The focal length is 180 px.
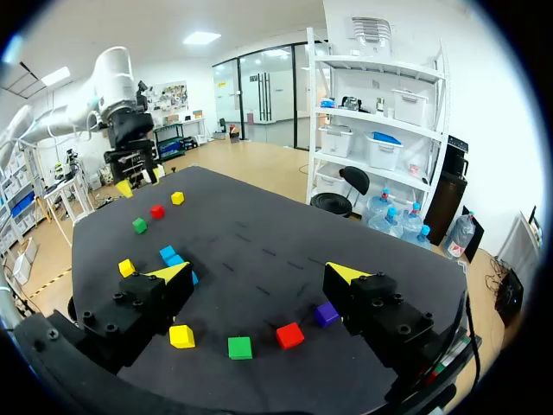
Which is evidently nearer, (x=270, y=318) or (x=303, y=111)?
(x=270, y=318)

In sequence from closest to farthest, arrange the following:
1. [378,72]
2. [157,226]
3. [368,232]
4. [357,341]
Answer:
[357,341] → [368,232] → [157,226] → [378,72]

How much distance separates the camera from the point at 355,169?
115.5 cm

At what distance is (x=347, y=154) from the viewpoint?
1.422m

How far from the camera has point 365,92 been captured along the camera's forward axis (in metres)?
1.341

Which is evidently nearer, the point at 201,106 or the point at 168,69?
the point at 168,69

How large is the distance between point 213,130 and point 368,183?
4568mm

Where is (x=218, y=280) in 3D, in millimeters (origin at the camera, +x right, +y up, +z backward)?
(-86, -152, -317)

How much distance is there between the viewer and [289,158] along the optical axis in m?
3.147

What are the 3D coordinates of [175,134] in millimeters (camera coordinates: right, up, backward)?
(-2128, 1615, -3878)

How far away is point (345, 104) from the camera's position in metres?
1.241

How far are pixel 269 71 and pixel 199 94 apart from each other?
199.1cm

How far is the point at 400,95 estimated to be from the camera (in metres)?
0.841

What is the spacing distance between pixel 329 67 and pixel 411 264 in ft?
6.147

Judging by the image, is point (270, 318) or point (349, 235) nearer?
point (270, 318)

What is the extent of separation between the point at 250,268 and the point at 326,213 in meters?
0.263

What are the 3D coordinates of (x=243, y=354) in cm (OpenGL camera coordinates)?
(-2.6, -20.1, -17.4)

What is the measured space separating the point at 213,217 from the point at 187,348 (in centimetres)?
35.1

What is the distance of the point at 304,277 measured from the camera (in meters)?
0.318

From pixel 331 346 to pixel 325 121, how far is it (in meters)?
3.443

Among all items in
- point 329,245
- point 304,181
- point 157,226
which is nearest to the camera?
point 329,245

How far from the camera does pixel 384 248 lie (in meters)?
0.353

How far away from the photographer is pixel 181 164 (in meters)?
3.215
